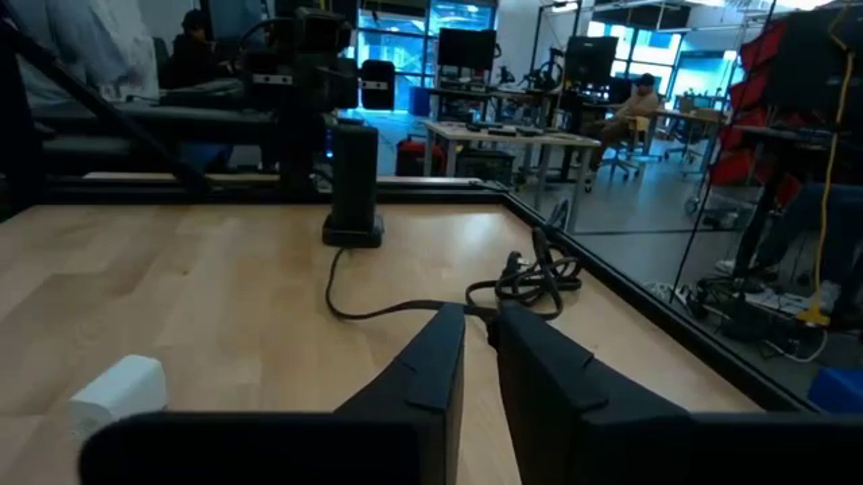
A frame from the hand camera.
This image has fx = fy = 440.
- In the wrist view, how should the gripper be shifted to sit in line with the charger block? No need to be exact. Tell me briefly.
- Approximately 20cm left and 12cm down.
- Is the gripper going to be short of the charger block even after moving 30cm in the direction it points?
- No
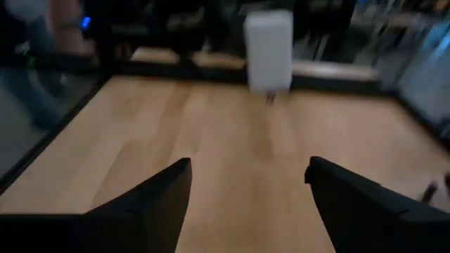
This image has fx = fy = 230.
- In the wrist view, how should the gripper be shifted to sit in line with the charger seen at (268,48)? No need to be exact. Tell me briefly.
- Approximately 2cm right and 5cm up.
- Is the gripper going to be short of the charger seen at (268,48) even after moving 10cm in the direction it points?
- No
